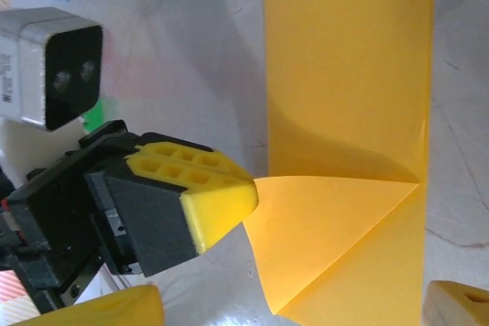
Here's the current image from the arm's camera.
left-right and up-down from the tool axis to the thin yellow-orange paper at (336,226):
0.9 in right, 1.1 in down
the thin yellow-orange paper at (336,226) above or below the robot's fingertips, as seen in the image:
above
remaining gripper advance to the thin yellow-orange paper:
2.9 in
